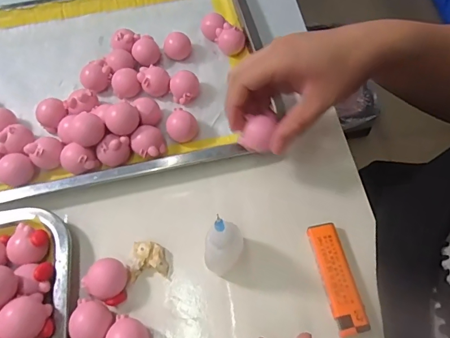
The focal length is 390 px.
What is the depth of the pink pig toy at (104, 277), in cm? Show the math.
Edge pixels: (89, 295), (122, 262)
True span ≈ 3.6 cm
Span in the image = √((122 - 89)² + (295 - 262)²) = 47 px
Depth = focal length · true span / span in the image = 390 · 3.6 / 47 = 29.9 cm
